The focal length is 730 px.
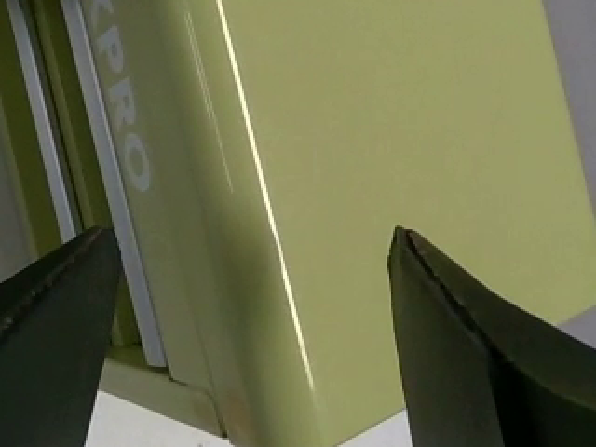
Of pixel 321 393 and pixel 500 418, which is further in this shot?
pixel 321 393

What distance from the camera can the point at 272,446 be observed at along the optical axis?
190 mm

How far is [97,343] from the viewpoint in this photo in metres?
0.137

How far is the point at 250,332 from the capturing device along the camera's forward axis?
0.188 meters

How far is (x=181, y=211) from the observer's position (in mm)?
198

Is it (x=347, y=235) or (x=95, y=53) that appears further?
(x=95, y=53)

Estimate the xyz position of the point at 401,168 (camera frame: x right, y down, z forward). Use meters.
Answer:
(0.029, -0.016, 0.209)

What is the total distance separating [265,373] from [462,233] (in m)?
0.074

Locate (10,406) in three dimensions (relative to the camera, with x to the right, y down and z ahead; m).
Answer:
(-0.037, 0.023, 0.094)

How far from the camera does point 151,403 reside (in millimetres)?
249

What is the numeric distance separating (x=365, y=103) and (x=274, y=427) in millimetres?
90

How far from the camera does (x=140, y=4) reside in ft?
0.625

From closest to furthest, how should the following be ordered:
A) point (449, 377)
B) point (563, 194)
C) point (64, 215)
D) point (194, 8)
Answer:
1. point (449, 377)
2. point (194, 8)
3. point (563, 194)
4. point (64, 215)

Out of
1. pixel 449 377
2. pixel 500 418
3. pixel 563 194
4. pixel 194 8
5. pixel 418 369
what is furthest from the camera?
pixel 563 194

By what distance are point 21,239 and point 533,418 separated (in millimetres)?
316

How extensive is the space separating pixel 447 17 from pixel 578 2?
26.3 centimetres

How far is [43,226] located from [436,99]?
0.200m

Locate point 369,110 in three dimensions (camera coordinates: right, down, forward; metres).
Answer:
(0.020, -0.032, 0.204)

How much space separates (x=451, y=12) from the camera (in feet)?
0.735

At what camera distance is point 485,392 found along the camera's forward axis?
0.279 feet

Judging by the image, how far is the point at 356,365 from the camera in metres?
0.195

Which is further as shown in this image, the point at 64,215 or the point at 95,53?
the point at 64,215

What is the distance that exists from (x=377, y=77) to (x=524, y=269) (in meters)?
0.078
